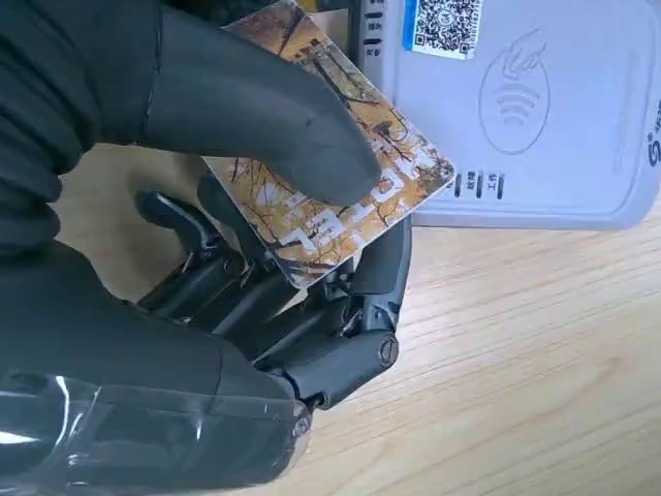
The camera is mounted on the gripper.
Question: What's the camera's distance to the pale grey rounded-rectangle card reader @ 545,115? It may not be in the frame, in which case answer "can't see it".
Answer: 14.6 centimeters.

